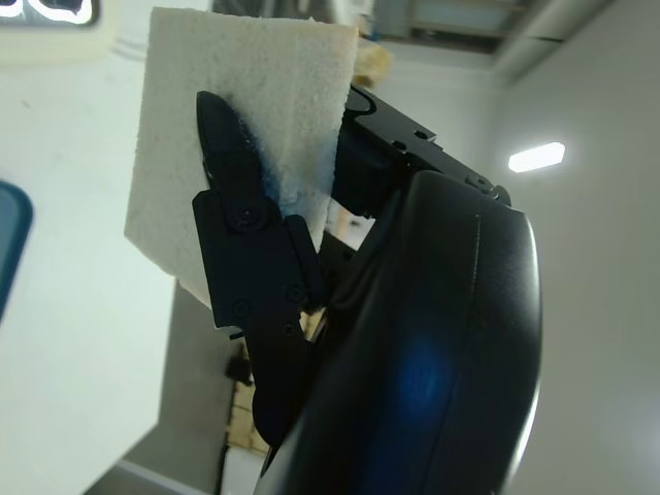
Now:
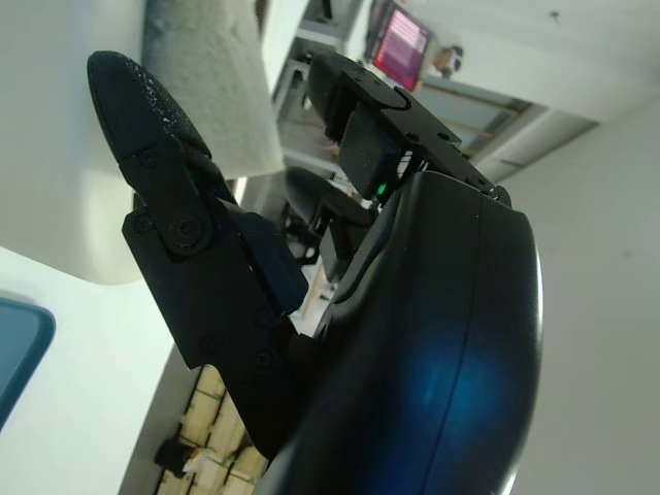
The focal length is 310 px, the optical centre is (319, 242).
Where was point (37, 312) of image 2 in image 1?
[12, 191]
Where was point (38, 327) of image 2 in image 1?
[17, 209]
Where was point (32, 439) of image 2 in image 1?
[50, 313]
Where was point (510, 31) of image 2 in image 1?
out of view
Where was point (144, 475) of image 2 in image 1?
[220, 387]
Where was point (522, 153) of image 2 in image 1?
[559, 24]
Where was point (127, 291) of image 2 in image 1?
[104, 187]
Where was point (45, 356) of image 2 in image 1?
[36, 238]
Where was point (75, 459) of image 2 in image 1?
[104, 337]
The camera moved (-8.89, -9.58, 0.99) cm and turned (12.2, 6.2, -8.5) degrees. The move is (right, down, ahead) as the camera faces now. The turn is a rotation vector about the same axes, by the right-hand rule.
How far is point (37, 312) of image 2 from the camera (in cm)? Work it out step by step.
Match in image 1: (12, 191)
Lens distortion: small
Without the rotation = (12, 191) rotated by (-12.2, -6.2, 8.5) degrees = (-44, 204)
Shift in y = 204 − 312 = -108 px
Pixels from centre = 204 − 242 = -38 px
Depth = (focal length × move down − pixels from centre × move ahead) / shift = (310 × (-9.58) − (-38) × 0.99) / (-108) = (-2969.8 − (-37.62)) / (-108) = -2932.18 / (-108) = 27.1 cm
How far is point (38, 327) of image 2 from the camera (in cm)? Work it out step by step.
Match in image 1: (17, 209)
Lens distortion: small
Without the rotation = (17, 209) rotated by (-12.2, -6.2, 8.5) degrees = (-46, 223)
Shift in y = 223 − 327 = -104 px
Pixels from centre = 223 − 242 = -19 px
Depth = (focal length × move down − pixels from centre × move ahead) / shift = (310 × (-9.58) − (-19) × 0.99) / (-104) = (-2969.8 − (-18.81)) / (-104) = -2950.99 / (-104) = 28.4 cm
